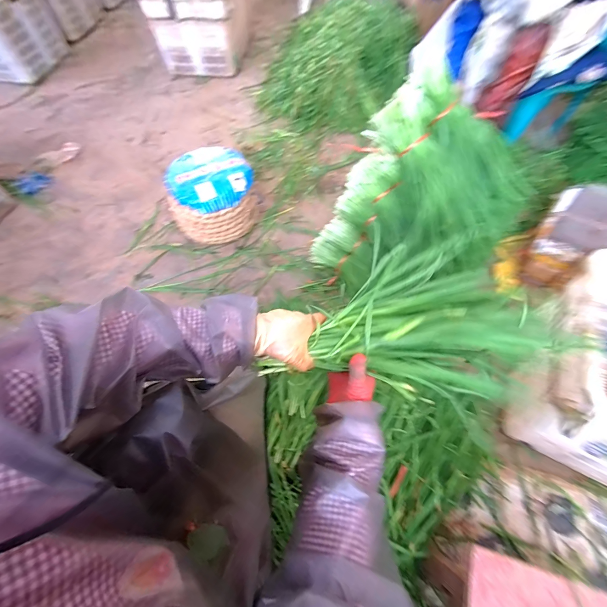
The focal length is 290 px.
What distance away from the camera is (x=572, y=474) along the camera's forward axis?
75.9cm

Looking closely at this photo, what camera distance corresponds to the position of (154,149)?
142.0 cm

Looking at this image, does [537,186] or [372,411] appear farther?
[537,186]

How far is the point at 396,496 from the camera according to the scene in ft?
2.059

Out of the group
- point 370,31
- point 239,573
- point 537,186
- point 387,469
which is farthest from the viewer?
point 370,31

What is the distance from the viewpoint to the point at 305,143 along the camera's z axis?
1427mm

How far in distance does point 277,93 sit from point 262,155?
0.428 metres

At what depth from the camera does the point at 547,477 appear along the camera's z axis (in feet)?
2.534

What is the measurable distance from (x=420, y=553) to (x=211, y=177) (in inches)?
44.55

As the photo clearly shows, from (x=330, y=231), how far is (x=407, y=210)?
294 mm

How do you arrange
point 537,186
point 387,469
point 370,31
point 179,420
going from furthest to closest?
point 370,31
point 537,186
point 387,469
point 179,420

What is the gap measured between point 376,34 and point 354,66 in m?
0.198

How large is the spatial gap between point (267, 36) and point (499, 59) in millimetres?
1503

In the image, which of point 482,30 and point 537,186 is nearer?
point 482,30

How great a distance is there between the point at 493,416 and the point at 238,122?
5.654 ft

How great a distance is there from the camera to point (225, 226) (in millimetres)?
1063

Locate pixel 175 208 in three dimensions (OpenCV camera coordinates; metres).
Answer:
(-0.452, -0.334, 1.027)

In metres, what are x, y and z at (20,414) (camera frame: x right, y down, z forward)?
(-0.229, 0.090, 0.237)

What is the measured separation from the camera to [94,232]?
1.195 metres

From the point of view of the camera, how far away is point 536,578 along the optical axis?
392mm

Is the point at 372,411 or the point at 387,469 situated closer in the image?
the point at 372,411

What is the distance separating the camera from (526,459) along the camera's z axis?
810 millimetres

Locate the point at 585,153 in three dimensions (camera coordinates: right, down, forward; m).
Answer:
(1.217, -0.648, 1.261)
